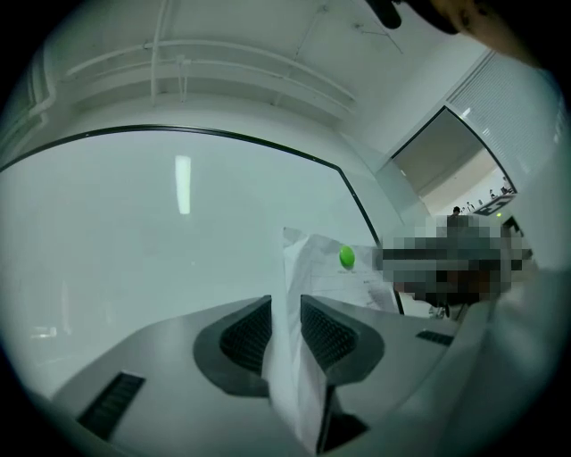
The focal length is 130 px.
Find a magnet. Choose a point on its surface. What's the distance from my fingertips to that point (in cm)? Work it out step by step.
Where the fingertips would meet: at (295, 290), depth: about 11.0 cm
Magnet: at (345, 258), depth: about 17.9 cm
Forward = object depth - fingertip depth = 17.9 - 11.0 = 6.9 cm
Right of the fingertips: about 7.6 cm
Down from the fingertips: about -1.1 cm
Total distance = sqrt(forward^2 + right^2 + down^2) = sqrt(6.9^2 + 7.6^2 + (-1.1)^2) = 10.3 cm
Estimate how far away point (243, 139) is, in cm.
19.5
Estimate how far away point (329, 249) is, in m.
0.174
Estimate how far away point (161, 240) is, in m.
0.085
